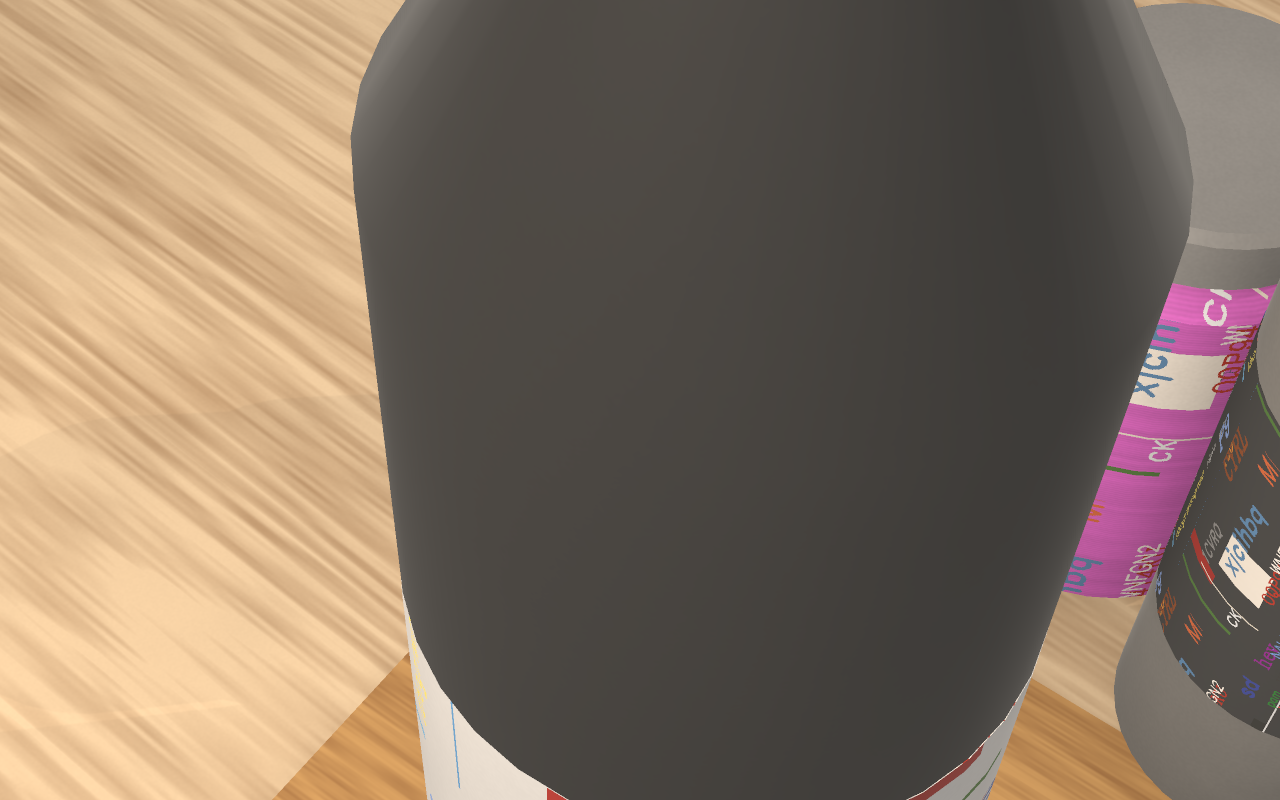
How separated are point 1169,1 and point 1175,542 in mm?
233

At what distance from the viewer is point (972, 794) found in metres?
0.28

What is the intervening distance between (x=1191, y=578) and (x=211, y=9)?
318 millimetres

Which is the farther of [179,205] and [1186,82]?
[179,205]

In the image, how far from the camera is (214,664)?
1.453 ft

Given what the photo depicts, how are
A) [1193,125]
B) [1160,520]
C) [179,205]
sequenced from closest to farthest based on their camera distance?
[1193,125] → [1160,520] → [179,205]

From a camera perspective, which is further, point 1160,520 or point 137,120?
point 137,120

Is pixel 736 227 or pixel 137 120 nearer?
pixel 736 227

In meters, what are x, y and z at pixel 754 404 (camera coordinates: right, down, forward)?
(0.010, 0.000, 0.187)

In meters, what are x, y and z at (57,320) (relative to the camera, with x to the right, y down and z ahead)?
(-0.141, -0.019, 0.499)

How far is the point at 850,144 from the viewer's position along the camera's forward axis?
0.580ft

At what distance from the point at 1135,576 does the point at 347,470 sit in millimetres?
178

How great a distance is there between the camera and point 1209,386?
39.2 cm

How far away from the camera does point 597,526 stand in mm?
203

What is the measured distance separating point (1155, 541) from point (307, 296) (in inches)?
8.28

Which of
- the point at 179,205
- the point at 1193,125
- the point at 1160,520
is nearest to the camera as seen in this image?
the point at 1193,125

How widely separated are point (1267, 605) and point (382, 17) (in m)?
0.30

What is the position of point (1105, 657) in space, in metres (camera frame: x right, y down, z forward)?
(0.102, 0.056, 0.450)

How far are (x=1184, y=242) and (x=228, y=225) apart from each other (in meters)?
0.35

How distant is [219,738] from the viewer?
43.2 cm

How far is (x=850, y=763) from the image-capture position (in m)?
0.24

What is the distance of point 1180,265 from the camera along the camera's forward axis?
37.0 centimetres

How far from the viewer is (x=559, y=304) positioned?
189 mm
